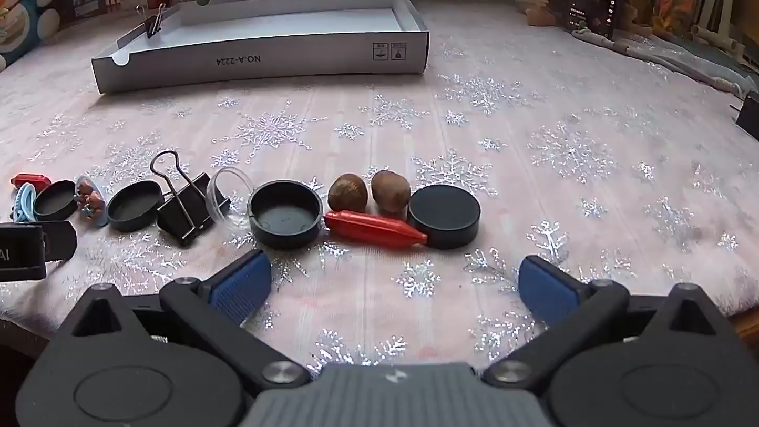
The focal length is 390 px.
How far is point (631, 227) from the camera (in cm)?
17.7
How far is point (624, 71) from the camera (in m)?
0.37
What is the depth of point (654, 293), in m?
0.14
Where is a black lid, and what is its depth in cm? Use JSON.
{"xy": [442, 211], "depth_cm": 17.5}
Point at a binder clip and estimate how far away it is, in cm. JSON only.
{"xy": [185, 215], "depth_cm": 16.1}
